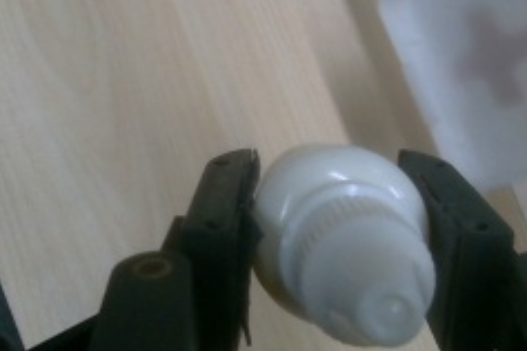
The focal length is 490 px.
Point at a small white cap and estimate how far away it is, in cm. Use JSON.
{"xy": [356, 269], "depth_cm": 6.8}
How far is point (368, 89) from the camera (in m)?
0.20
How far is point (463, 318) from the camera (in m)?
0.08
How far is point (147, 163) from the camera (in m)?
0.20
